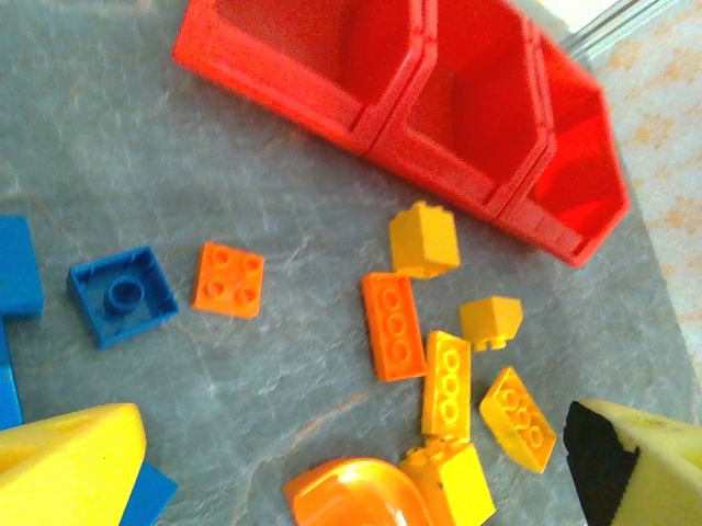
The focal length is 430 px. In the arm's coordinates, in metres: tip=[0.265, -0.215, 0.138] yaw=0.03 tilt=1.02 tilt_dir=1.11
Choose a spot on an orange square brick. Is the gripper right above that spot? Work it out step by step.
Orange square brick: pixel (230, 273)
Where the gripper would land: (179, 434)
Offset right in the picture ≈ 0.010 m
Offset up in the picture ≈ 0.075 m
Picture right, in the arm's axes = (cos(yaw), sin(yaw)) = (cos(0.03), sin(0.03)) = (1.000, 0.030)
Picture up, in the arm's axes = (-sin(yaw), cos(yaw)) = (-0.030, 1.000)
Move = offset right × picture right + offset up × picture up = 0.010 × (1.000, 0.030) + 0.075 × (-0.030, 1.000) = (0.008, 0.075) m
Target = tip + move = (0.265, -0.215) + (0.008, 0.075) = (0.273, -0.140) m
Distance to move = √(0.008² + 0.075²) = 0.075 m
Lined up (within 0.02 m)? 0.075 ≥ 0.02, so no
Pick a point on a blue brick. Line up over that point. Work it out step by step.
Blue brick: pixel (121, 290)
Where the gripper would land: (179, 434)
Offset right in the picture ≈ -0.036 m
Offset up in the picture ≈ 0.055 m
Picture right, in the arm's axes = (cos(yaw), sin(yaw)) = (cos(0.03), sin(0.03)) = (1.000, 0.030)
Picture up, in the arm's axes = (-sin(yaw), cos(yaw)) = (-0.030, 1.000)
Move = offset right × picture right + offset up × picture up = -0.036 × (1.000, 0.030) + 0.055 × (-0.030, 1.000) = (-0.038, 0.054) m
Target = tip + move = (0.265, -0.215) + (-0.038, 0.054) = (0.227, -0.161) m
Distance to move = √((-0.038)² + 0.054²) = 0.066 m
Already lined up (within 0.02 m)? 0.066 ≥ 0.02, so no
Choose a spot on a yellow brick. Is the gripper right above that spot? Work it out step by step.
Yellow brick: pixel (422, 230)
Where the gripper would land: (179, 434)
Offset right in the picture ≈ 0.124 m
Offset up in the picture ≈ 0.121 m
Picture right, in the arm's axes = (cos(yaw), sin(yaw)) = (cos(0.03), sin(0.03)) = (1.000, 0.030)
Picture up, in the arm's axes = (-sin(yaw), cos(yaw)) = (-0.030, 1.000)
Move = offset right × picture right + offset up × picture up = 0.124 × (1.000, 0.030) + 0.121 × (-0.030, 1.000) = (0.120, 0.125) m
Target = tip + move = (0.265, -0.215) + (0.120, 0.125) = (0.385, -0.090) m
Distance to move = √(0.120² + 0.125²) = 0.173 m
Lined up (within 0.02 m)? 0.173 ≥ 0.02, so no
